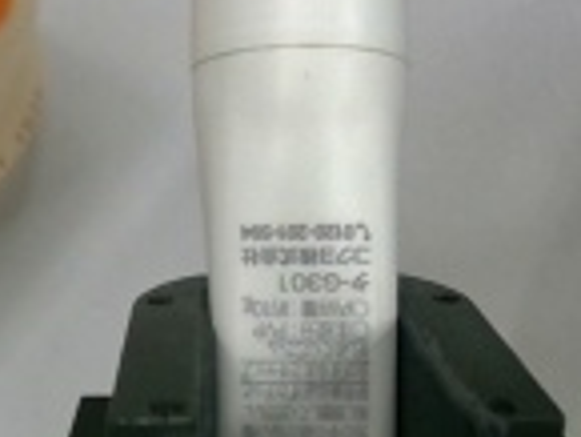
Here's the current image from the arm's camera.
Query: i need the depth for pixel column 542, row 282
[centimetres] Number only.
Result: 25.5
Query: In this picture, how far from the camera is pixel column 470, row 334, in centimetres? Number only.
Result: 9.2
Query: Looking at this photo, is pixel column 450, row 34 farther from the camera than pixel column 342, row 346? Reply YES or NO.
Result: YES
